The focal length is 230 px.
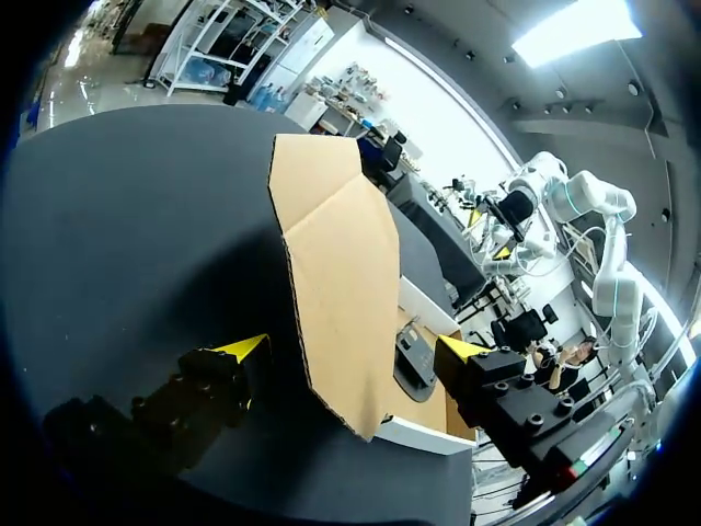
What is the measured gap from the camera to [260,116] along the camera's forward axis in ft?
1.53

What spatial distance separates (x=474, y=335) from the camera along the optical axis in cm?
287.5

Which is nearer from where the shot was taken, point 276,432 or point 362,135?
point 276,432

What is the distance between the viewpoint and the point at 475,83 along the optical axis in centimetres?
311.2

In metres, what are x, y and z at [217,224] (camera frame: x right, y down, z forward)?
(-0.127, -0.031, 0.190)

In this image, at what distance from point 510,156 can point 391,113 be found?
2647 mm

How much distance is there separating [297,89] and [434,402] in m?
4.79

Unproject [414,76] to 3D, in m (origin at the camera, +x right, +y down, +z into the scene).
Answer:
(1.268, -3.706, 3.549)

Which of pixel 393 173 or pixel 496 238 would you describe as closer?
pixel 496 238

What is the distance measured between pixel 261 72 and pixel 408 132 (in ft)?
9.93

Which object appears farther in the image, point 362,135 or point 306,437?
point 362,135

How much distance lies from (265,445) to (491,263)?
2.02 metres

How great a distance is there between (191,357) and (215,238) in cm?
14.2

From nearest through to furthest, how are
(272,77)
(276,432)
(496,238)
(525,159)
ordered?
(276,432), (496,238), (272,77), (525,159)

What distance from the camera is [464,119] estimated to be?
12.274 ft

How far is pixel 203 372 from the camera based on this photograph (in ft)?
0.20

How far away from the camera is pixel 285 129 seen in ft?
1.68

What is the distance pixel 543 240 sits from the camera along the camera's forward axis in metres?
1.12

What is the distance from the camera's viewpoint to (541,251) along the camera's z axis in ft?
3.67

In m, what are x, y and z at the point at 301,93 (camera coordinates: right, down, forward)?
(-0.842, -2.707, 3.077)

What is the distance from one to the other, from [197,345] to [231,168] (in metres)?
0.23

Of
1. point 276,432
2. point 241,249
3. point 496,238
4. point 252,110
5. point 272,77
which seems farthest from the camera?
point 272,77

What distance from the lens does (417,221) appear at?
120.1cm
